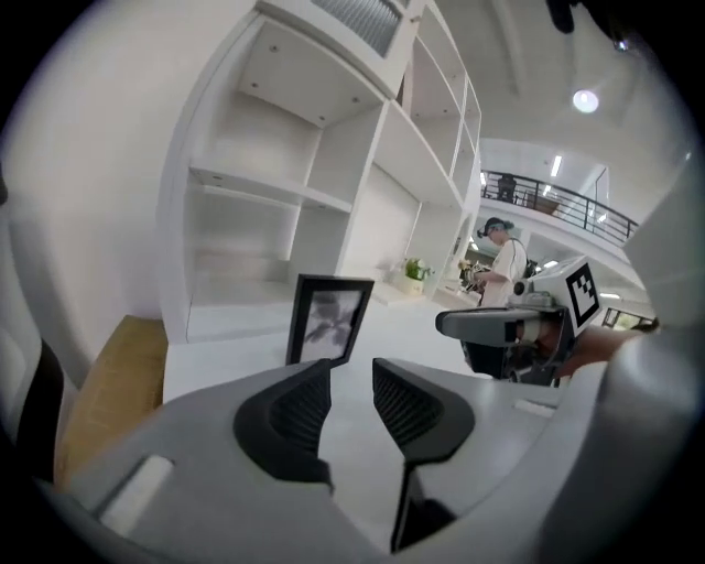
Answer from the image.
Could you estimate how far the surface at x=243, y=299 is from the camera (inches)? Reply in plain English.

The surface at x=243, y=299 appears at a camera distance of 13.3 inches.

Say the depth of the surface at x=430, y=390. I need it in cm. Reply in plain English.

The surface at x=430, y=390 has a depth from the camera of 6.2 centimetres.

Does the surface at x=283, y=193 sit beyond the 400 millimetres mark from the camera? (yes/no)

no

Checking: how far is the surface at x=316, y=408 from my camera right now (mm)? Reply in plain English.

Along the camera's viewing axis, the surface at x=316, y=408 is 89 millimetres out.

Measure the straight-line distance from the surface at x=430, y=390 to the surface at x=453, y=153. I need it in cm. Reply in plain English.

In the real scene, the surface at x=430, y=390 and the surface at x=453, y=153 are separated by 78.9 centimetres, point to point.

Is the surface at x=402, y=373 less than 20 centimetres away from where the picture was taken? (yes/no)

yes

